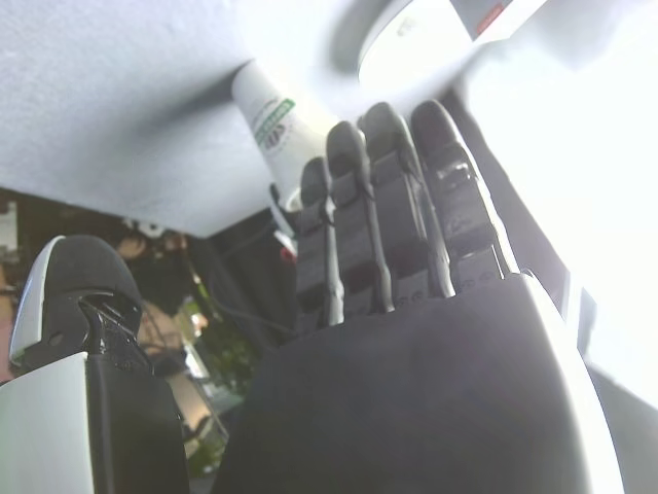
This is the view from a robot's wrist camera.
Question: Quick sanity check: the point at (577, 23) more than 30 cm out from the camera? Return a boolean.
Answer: true

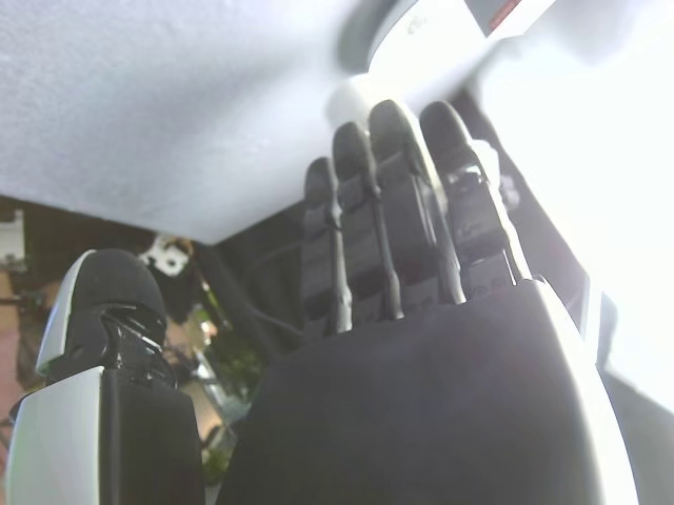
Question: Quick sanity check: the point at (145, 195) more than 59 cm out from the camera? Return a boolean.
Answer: false

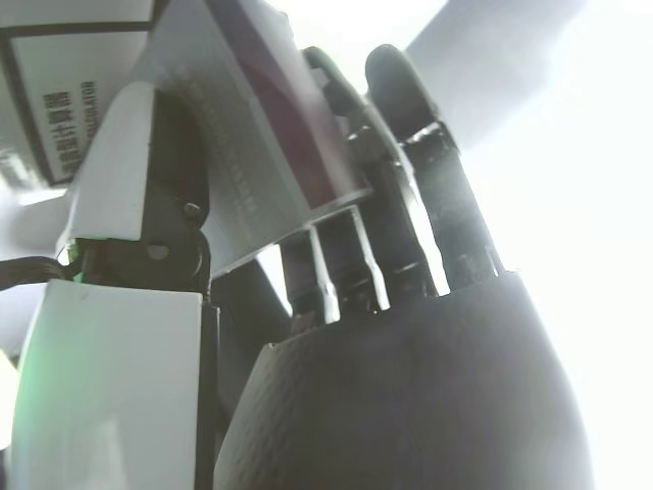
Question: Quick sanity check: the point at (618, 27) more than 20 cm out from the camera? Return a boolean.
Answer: true

